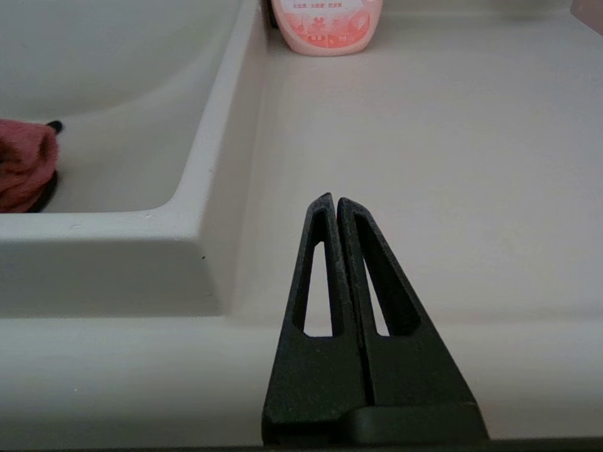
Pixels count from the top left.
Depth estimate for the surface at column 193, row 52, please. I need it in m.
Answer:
0.405 m
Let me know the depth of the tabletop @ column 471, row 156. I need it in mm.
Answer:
287 mm
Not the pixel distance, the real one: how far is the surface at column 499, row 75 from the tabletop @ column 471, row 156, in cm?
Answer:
13.0 cm
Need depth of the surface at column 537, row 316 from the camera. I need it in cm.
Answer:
20.0 cm
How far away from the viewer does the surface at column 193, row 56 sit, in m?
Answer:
0.406 m
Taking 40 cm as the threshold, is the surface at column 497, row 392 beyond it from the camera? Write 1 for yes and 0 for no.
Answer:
0
